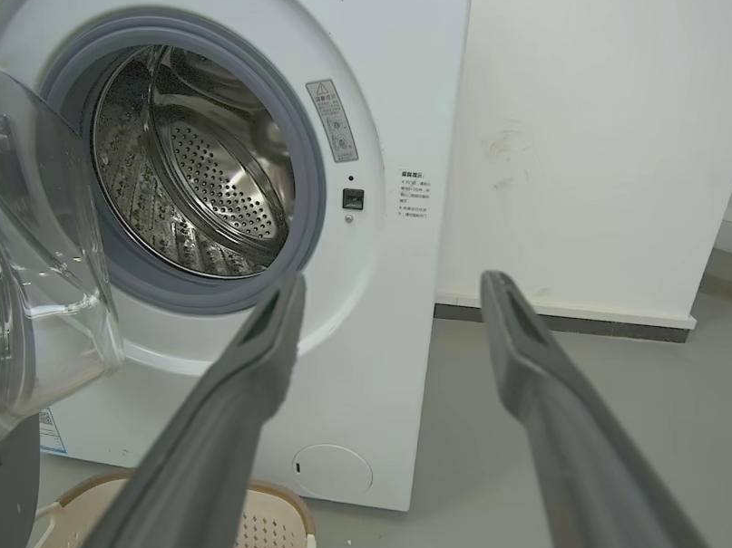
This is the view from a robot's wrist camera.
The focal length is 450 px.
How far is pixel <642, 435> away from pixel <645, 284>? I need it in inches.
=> roughly 15.5 in
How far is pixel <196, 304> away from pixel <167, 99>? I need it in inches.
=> roughly 17.5 in
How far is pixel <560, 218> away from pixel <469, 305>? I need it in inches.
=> roughly 12.0 in
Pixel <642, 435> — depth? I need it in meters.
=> About 0.810 m from the camera.
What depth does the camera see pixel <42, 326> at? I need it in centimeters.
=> I'd say 27.7 cm.
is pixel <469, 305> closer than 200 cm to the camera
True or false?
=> true
